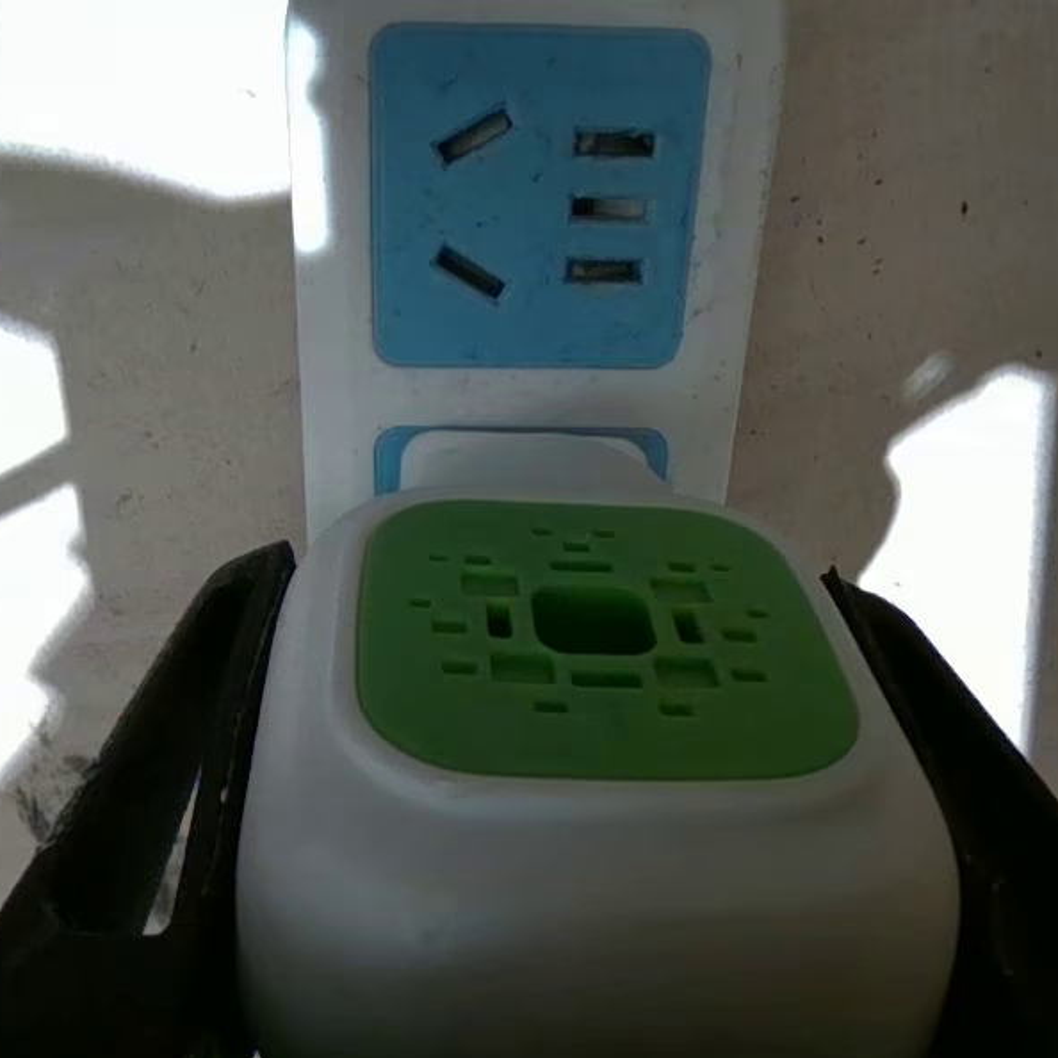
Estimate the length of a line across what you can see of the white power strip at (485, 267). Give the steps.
Actual size ≈ 5.8 cm
Edge pixels: (296, 267), (756, 267)
Size in pixels = 756 − 296 = 460 px
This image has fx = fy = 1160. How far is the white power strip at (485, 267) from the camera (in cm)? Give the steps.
Distance from the camera = focal length × actual size / size in pixels = 1160 × 5.8 / 460 = 14.6 cm
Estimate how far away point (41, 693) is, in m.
0.20
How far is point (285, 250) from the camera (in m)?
0.15
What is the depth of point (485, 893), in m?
0.07
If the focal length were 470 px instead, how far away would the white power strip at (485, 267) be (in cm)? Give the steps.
Distance from the camera = focal length × actual size / size in pixels = 470 × 5.8 / 460 = 5.9 cm
